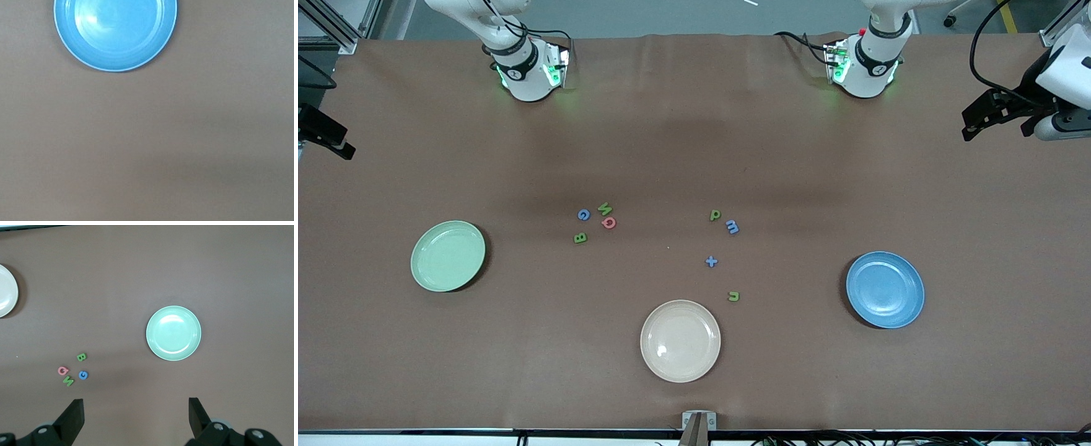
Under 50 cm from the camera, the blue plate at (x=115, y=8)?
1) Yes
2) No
2)
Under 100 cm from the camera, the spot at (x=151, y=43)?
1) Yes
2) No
1)
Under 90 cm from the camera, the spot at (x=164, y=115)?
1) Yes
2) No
1)
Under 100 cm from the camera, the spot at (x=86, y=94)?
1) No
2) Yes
2)
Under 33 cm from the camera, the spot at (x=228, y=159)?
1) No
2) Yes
1)
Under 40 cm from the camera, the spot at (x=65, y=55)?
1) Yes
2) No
2)
